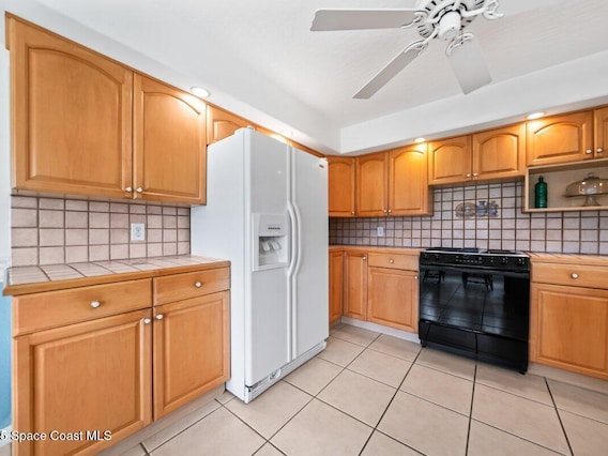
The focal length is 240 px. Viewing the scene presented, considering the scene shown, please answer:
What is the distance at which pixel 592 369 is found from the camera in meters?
1.65

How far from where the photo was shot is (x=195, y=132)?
5.80 feet

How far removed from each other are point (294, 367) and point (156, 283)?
48.9 inches

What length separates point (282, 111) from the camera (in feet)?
7.07

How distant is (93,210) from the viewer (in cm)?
157

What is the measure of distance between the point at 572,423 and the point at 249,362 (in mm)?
1927

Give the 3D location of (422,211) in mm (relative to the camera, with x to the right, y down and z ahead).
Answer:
(1262, -176, 2561)

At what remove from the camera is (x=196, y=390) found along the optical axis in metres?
1.49

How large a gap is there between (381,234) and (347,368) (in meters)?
1.71

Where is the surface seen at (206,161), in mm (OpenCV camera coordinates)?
(-719, -495, 1829)

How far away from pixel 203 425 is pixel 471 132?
308cm

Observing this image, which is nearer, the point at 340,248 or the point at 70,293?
the point at 70,293

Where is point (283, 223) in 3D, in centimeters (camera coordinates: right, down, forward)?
(-14, -3, 175)

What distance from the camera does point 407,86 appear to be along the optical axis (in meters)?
2.08

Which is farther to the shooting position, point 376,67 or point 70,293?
point 376,67

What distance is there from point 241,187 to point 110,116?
806 mm

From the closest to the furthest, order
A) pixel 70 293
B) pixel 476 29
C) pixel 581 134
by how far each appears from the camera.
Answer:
pixel 70 293 → pixel 476 29 → pixel 581 134

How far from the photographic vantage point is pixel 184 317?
1.43 meters

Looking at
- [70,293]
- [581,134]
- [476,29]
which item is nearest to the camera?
[70,293]

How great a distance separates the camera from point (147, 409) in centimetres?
129

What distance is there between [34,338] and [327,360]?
1832 mm

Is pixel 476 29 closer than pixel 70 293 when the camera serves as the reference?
No

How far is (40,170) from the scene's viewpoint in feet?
3.99
